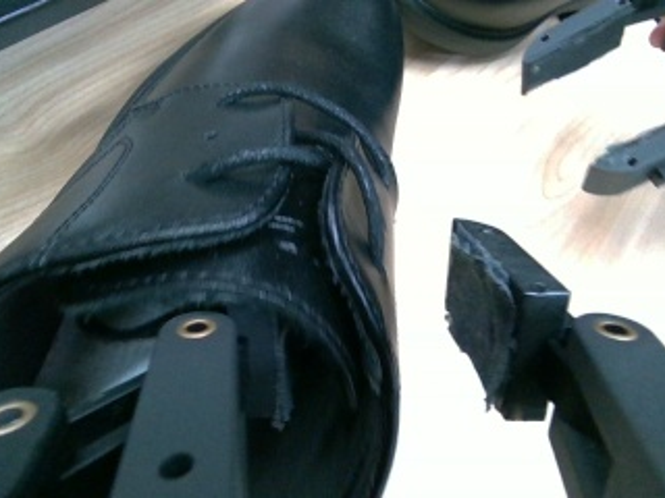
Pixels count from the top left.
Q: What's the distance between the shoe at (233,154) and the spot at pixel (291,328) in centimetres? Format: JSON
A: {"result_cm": 3.9}
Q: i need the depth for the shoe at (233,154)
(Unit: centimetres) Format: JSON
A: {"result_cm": 9.2}
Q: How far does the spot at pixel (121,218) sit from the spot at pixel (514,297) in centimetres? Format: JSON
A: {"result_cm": 7.0}
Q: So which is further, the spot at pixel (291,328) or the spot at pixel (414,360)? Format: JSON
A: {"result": "spot at pixel (414,360)"}
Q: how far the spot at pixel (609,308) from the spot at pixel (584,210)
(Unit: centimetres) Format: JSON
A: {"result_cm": 6.1}
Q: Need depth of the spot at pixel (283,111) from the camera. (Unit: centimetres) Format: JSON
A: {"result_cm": 10.8}
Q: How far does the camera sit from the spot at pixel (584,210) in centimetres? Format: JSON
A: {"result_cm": 27.6}
